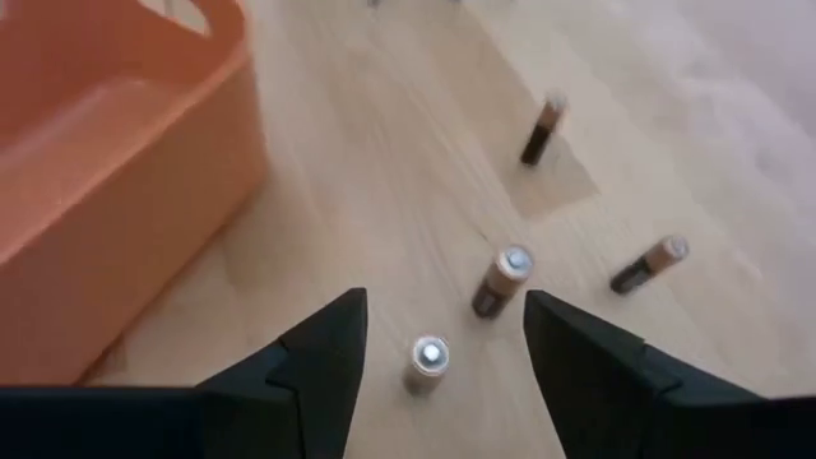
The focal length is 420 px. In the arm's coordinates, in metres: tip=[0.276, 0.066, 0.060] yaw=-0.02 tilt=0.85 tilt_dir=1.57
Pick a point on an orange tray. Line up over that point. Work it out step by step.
Orange tray: pixel (134, 158)
Spot straight below the gripper: (443, 343)
Offset right in the picture ≈ -0.095 m
Offset up in the picture ≈ 0.044 m
Picture right, in the arm's axes = (cos(yaw), sin(yaw)) = (cos(-0.02), sin(-0.02)) = (1.000, -0.020)
Picture up, in the arm's axes = (-sin(yaw), cos(yaw)) = (0.020, 1.000)
Move = offset right × picture right + offset up × picture up = -0.095 × (1.000, -0.020) + 0.044 × (0.020, 1.000) = (-0.094, 0.046) m
Target = tip + move = (0.276, 0.066) + (-0.094, 0.046) = (0.182, 0.112) m
Distance to move = √((-0.094)² + 0.046²) = 0.105 m
Lined up before moving (within 0.02 m)? 0.105 ≥ 0.02, so no
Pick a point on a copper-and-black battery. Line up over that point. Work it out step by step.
Copper-and-black battery: pixel (667, 253)
Spot straight below the gripper: (443, 343)
Offset right in the picture ≈ 0.086 m
Offset up in the picture ≈ 0.032 m
Picture right, in the arm's axes = (cos(yaw), sin(yaw)) = (cos(-0.02), sin(-0.02)) = (1.000, -0.020)
Picture up, in the arm's axes = (-sin(yaw), cos(yaw)) = (0.020, 1.000)
Move = offset right × picture right + offset up × picture up = 0.086 × (1.000, -0.020) + 0.032 × (0.020, 1.000) = (0.087, 0.030) m
Target = tip + move = (0.276, 0.066) + (0.087, 0.030) = (0.363, 0.096) m
Distance to move = √(0.087² + 0.030²) = 0.092 m
Lined up before moving (within 0.02 m)? 0.092 ≥ 0.02, so no
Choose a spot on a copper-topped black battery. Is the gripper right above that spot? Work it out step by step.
Copper-topped black battery: pixel (553, 109)
Spot straight below the gripper: (443, 343)
Offset right in the picture ≈ 0.054 m
Offset up in the picture ≈ 0.104 m
Picture right, in the arm's axes = (cos(yaw), sin(yaw)) = (cos(-0.02), sin(-0.02)) = (1.000, -0.020)
Picture up, in the arm's axes = (-sin(yaw), cos(yaw)) = (0.020, 1.000)
Move = offset right × picture right + offset up × picture up = 0.054 × (1.000, -0.020) + 0.104 × (0.020, 1.000) = (0.056, 0.103) m
Target = tip + move = (0.276, 0.066) + (0.056, 0.103) = (0.332, 0.169) m
Distance to move = √(0.056² + 0.103²) = 0.117 m
Lined up (within 0.02 m)? 0.117 ≥ 0.02, so no
